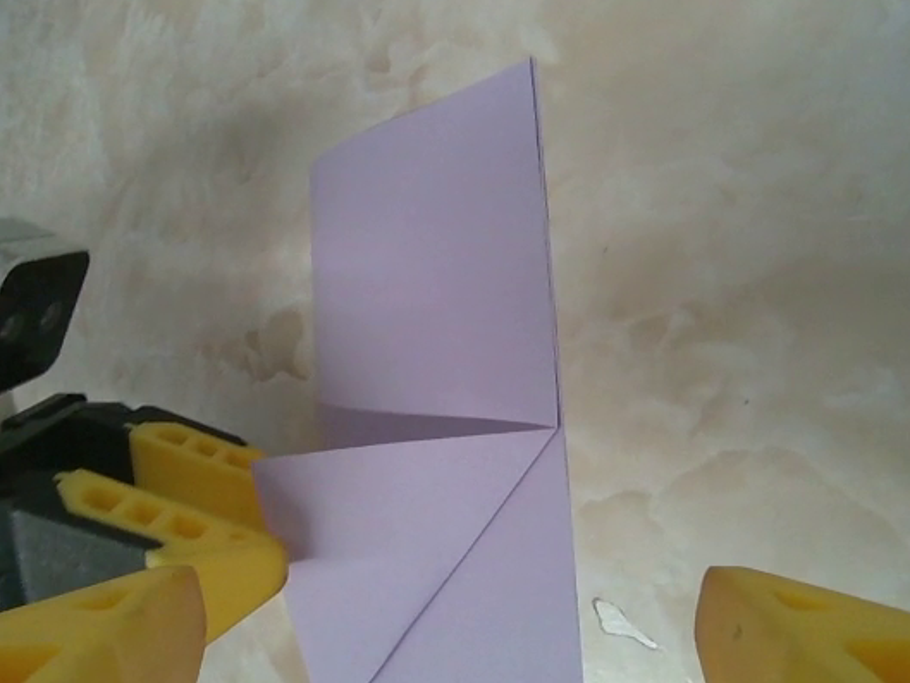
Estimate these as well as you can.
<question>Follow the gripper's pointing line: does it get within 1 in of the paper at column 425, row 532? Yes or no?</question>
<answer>No.</answer>
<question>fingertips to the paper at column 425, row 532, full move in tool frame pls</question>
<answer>Left by 0.3 in / down by 2.5 in / forward by 3.4 in.</answer>
